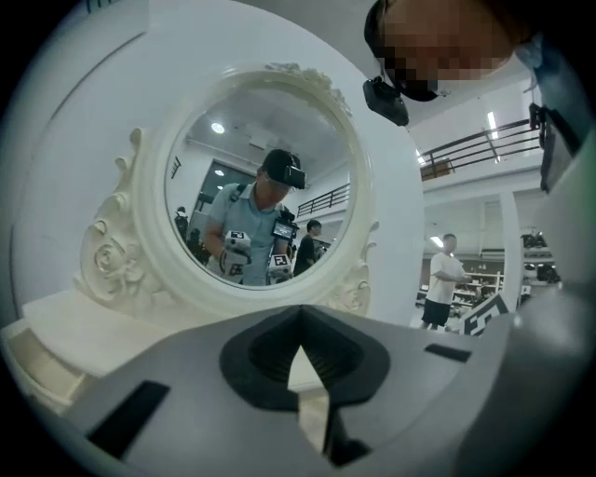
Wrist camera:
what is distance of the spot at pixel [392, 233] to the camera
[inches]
17.6 in
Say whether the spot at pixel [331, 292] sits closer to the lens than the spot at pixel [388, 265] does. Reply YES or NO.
YES
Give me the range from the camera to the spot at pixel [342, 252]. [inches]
12.0 in
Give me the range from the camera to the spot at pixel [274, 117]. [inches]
11.2 in
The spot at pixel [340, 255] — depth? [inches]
11.8 in
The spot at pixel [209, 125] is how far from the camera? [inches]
8.6 in
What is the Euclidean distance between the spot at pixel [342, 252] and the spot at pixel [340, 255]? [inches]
0.4 in
